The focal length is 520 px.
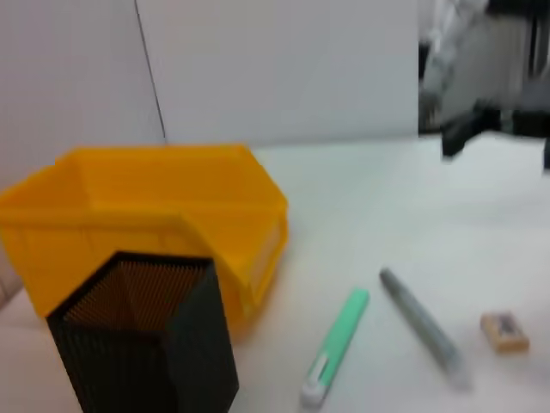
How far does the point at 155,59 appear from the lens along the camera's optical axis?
0.795 m

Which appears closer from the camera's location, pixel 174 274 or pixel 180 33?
pixel 174 274

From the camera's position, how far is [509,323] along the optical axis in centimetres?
41.5

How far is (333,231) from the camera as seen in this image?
2.008ft

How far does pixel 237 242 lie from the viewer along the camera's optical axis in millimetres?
505

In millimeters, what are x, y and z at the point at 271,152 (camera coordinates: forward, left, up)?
(829, -3, 89)

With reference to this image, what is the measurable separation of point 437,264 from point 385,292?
7.3 centimetres

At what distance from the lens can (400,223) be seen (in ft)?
2.010

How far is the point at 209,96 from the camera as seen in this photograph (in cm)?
80.6

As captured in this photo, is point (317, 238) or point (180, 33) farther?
point (180, 33)

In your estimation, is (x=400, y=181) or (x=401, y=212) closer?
(x=401, y=212)

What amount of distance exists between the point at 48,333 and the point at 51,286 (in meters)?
0.067

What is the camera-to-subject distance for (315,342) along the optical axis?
428 millimetres

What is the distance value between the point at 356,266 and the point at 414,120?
330 mm

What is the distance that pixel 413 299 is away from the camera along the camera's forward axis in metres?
0.461

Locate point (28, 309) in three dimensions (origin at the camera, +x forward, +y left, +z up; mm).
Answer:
(524, 238, -100)

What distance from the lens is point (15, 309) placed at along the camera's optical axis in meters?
0.525

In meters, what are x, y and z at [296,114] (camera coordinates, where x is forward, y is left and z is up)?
(0.796, -0.041, 0.144)

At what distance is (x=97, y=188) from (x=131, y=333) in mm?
282

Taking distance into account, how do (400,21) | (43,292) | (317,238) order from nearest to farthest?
(43,292), (317,238), (400,21)

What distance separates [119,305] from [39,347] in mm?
162

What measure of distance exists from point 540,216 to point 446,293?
20.0cm

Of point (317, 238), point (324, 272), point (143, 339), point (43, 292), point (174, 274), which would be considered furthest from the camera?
point (317, 238)
